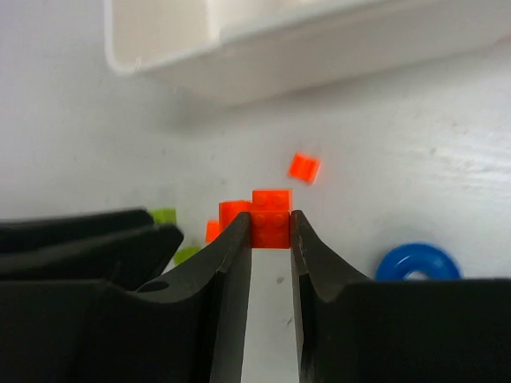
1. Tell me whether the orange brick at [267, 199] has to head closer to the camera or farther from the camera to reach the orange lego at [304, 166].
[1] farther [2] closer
1
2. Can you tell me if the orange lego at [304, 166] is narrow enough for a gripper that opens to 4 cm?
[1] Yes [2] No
1
